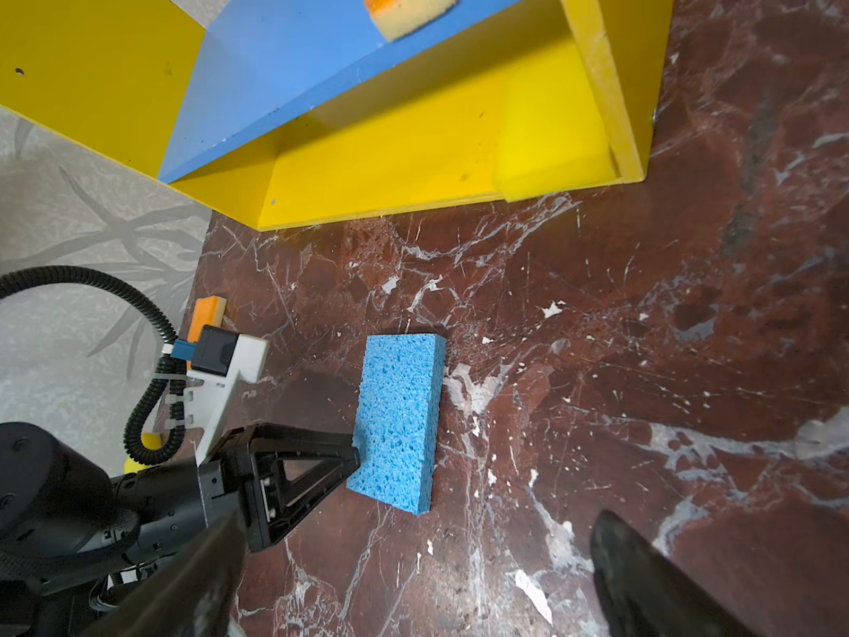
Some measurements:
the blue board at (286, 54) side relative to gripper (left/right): left
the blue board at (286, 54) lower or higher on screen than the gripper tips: higher
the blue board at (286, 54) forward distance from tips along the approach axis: 249 mm
